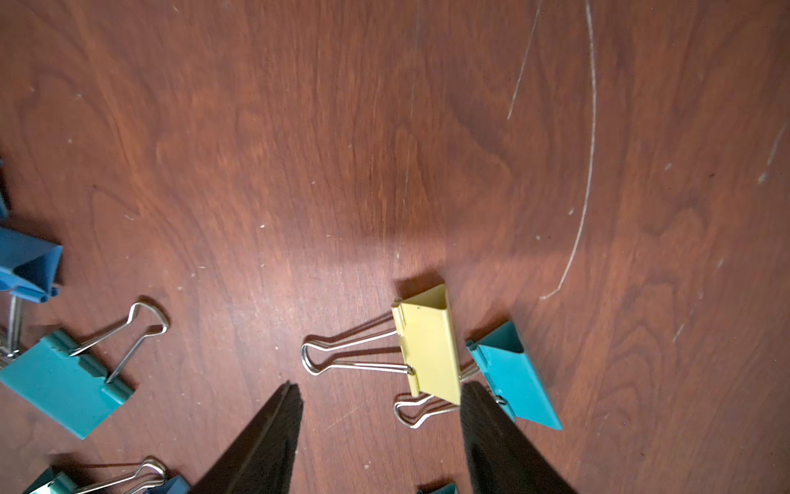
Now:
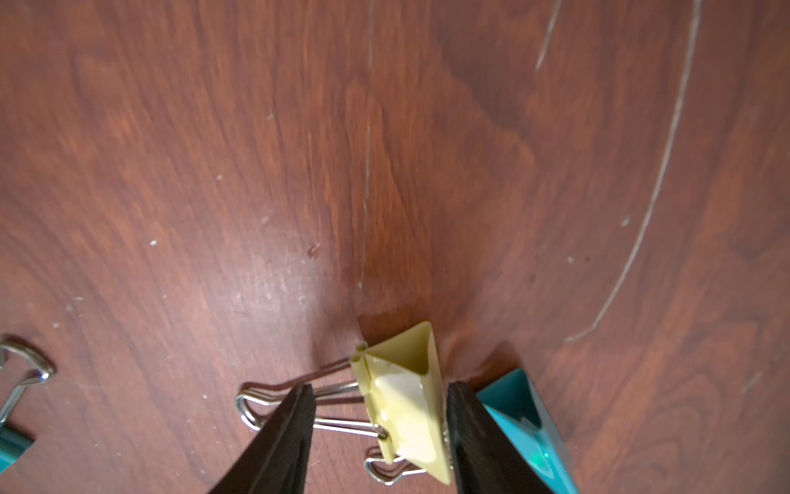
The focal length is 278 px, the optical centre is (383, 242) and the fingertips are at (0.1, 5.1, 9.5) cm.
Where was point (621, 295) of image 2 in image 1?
[575, 264]
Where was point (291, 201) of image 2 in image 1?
[357, 198]
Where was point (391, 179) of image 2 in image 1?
[421, 184]
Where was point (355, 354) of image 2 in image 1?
[394, 305]
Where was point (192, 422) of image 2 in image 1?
[263, 372]
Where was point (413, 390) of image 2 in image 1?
[437, 323]
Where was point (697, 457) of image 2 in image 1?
[652, 402]
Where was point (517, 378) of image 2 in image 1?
[508, 327]
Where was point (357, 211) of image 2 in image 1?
[398, 205]
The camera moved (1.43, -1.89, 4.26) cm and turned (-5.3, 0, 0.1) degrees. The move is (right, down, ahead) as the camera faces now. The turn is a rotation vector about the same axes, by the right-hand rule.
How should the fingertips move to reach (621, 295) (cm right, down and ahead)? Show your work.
Same point in image 1: (575, 264)
Lens distortion: small
Without the rotation = (575, 264) rotated by (5.3, 0, -0.1) degrees = (574, 238)
Parallax in y = 238 − 295 = -57 px
Pixels from centre = 238 − 242 = -4 px
Depth = (focal length × move down − pixels from centre × move ahead) ÷ parallax = (278 × (-1.89) − (-4) × 4.26) ÷ (-57) = (-525.42 − (-17.04)) ÷ (-57) = -508.38 ÷ (-57) = 8.9 cm
Right of the camera = (x − centre x) × depth ÷ focal length = (621 − 383) × 8.9 ÷ 278 = 7.6 cm
Down from the camera = (y − centre y) × depth ÷ focal length = (295 − 242) × 8.9 ÷ 278 = 1.7 cm
From the fingertips = (right, down, depth) − fingertips = (7.6, 1.7, 8.9) − (0.1, 5.1, 9.5) = (7.5, -3.4, -0.6) cm
Between the fingers? no
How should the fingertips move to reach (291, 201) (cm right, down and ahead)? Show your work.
Same point in image 1: (357, 198)
Lens distortion: small
Without the rotation = (357, 198) rotated by (5.3, 0, -0.1) degrees = (356, 171)
Parallax in x = 356 − 291 = 65 px
Pixels from centre = 356 − 383 = -27 px
Depth = (focal length × move right − pixels from centre × move ahead) ÷ parallax = (278 × 1.43 − (-27) × 4.26) ÷ 65 = (397.54 − (-115.02)) ÷ 65 = 512.56 ÷ 65 = 7.9 cm
Right of the camera = (x − centre x) × depth ÷ focal length = (291 − 383) × 7.9 ÷ 278 = -2.6 cm
Down from the camera = (y − centre y) × depth ÷ focal length = (201 − 242) × 7.9 ÷ 278 = -1.2 cm
From the fingertips = (right, down, depth) − fingertips = (-2.6, -1.2, 7.9) − (0.1, 5.1, 9.5) = (-2.7, -6.3, -1.6) cm
Between the fingers? no
